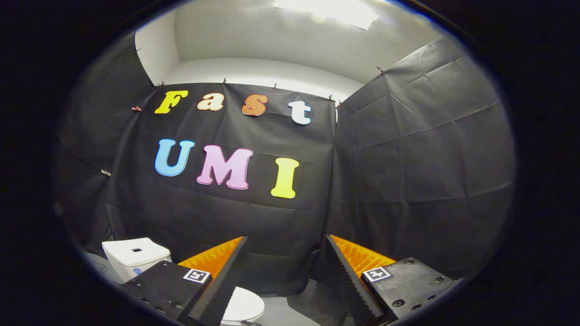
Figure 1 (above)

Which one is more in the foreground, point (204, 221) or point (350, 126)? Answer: point (204, 221)
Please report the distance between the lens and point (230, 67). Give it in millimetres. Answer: 1518 mm
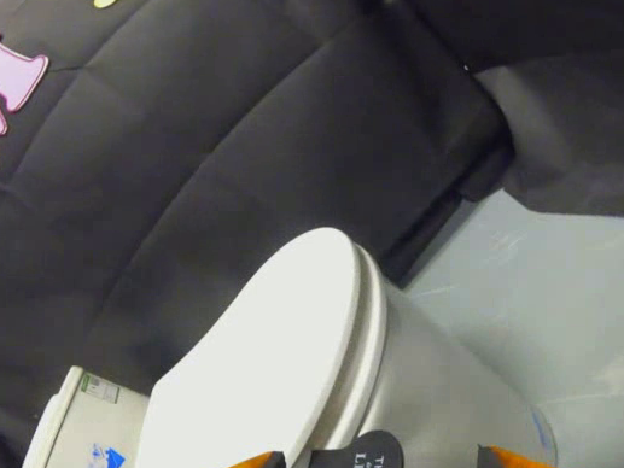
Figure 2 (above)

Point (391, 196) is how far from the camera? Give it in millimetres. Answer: 789 mm
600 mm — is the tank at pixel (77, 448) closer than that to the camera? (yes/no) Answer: yes
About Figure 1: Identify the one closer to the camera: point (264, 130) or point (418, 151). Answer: point (418, 151)
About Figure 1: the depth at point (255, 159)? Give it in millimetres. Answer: 1058 mm
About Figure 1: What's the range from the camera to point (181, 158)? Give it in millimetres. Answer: 935 mm
